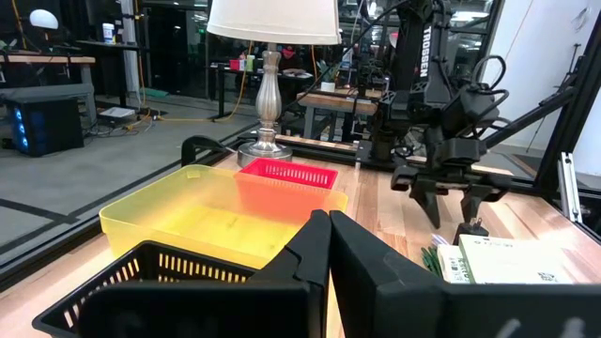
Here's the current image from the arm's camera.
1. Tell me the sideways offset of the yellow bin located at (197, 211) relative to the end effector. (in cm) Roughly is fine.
left 17 cm
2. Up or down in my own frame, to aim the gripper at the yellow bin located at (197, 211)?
down
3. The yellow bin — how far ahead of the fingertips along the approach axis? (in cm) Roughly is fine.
around 33 cm
